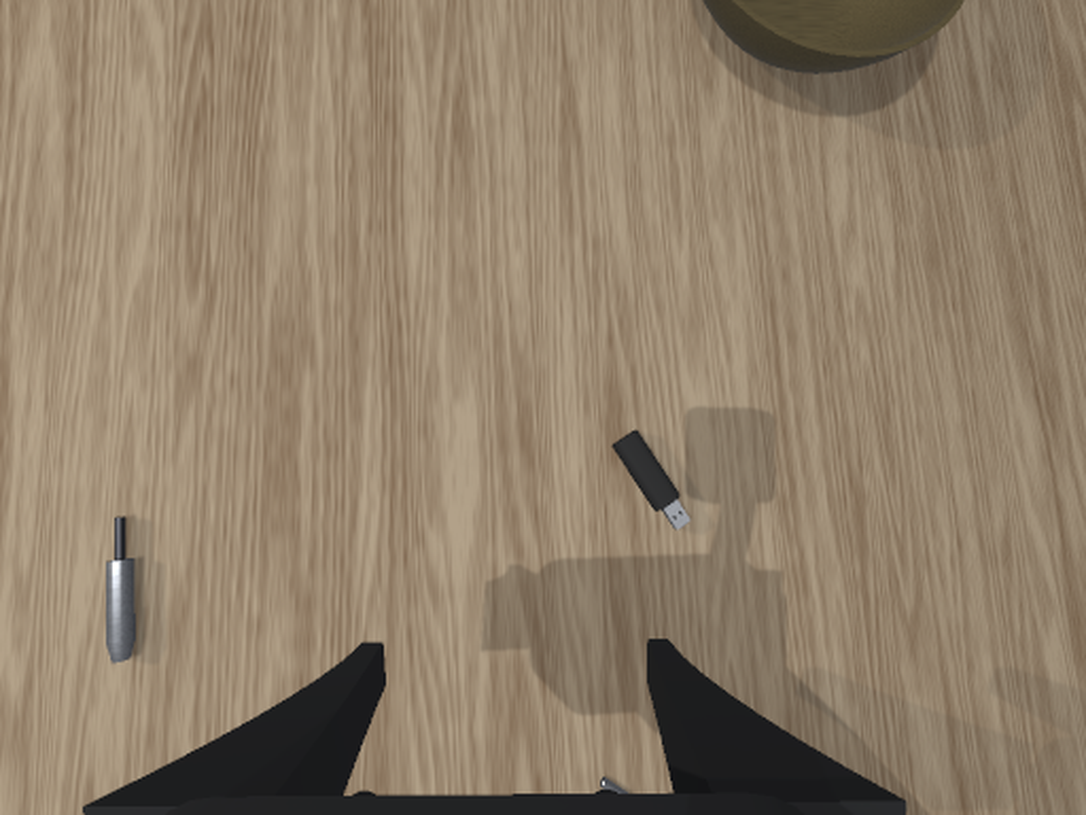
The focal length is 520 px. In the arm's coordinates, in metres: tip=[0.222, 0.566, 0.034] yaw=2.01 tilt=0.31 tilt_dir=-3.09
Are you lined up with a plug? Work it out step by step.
Plug: pixel (650, 478)
Where the gripper would land: (504, 580)
Gap right in the picture ~ 0.067 m
Gap up in the picture ~ 0.046 m
Picture right, in the arm's axes = (cos(yaw), sin(yaw)) = (cos(2.01), sin(2.01)) = (-0.425, 0.905)
Picture up, in the arm's axes = (-sin(yaw), cos(yaw)) = (-0.905, -0.425)
Move = gap right * picture right + gap up * picture up = 0.067 * (-0.425, 0.905) + 0.046 * (-0.905, -0.425) = (-0.070, 0.041) m
Goal = tip + move = (0.222, 0.566) + (-0.070, 0.041) = (0.152, 0.607) m
Distance to move = sqrt((-0.070)**2 + 0.041**2) = 0.081 m
Lined up (within 0.02 m)? 0.081 >= 0.02, so no
